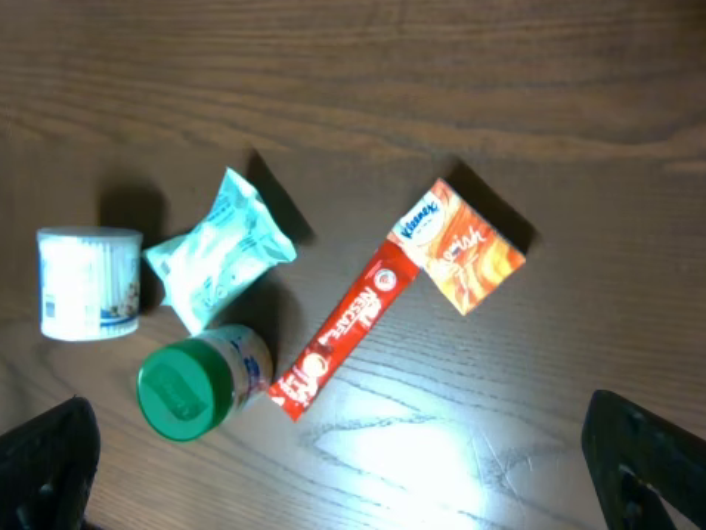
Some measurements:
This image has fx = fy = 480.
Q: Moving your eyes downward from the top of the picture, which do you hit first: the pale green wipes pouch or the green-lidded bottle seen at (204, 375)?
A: the pale green wipes pouch
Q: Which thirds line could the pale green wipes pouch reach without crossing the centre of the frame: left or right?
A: left
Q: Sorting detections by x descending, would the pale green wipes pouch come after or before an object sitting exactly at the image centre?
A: after
